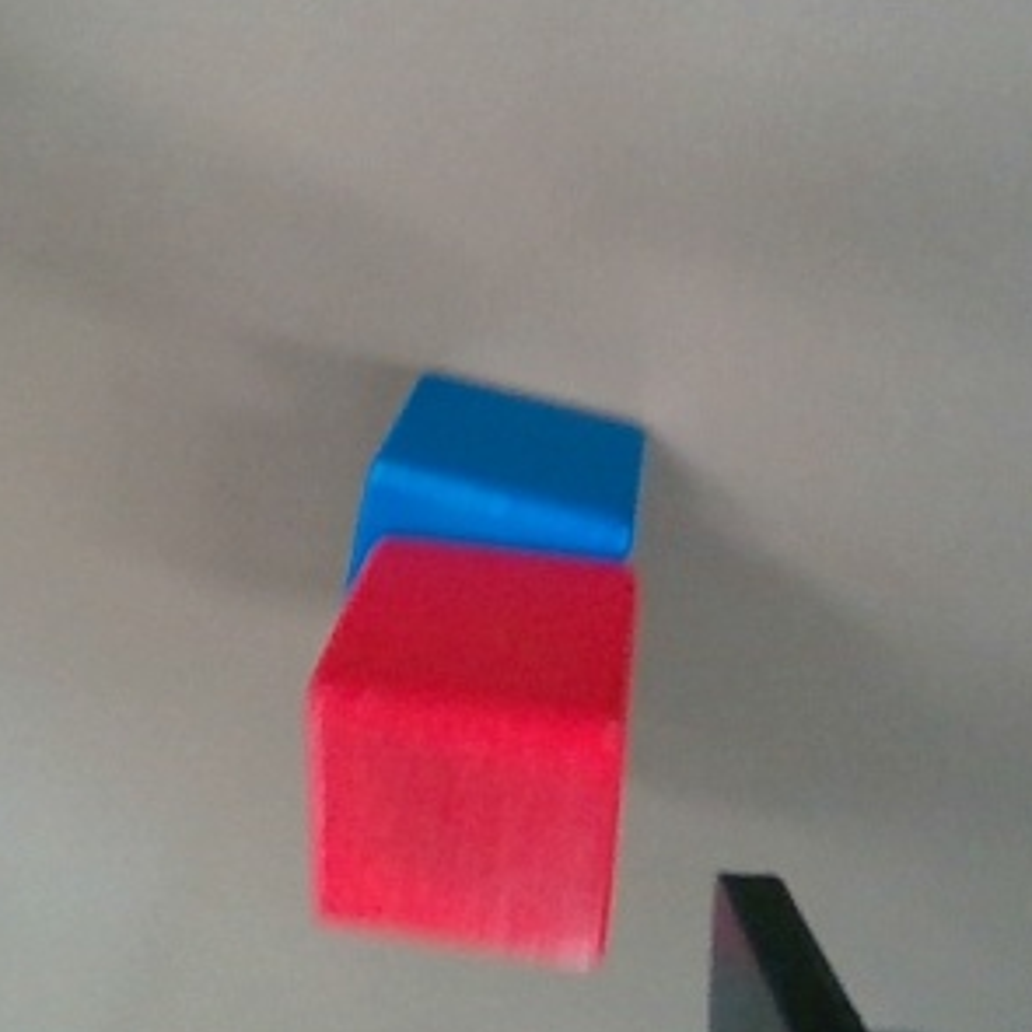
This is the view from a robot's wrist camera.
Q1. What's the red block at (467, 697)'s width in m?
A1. approx. 0.046 m

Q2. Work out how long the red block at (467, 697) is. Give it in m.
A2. approx. 0.064 m

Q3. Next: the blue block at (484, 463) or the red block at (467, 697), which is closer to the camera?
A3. the red block

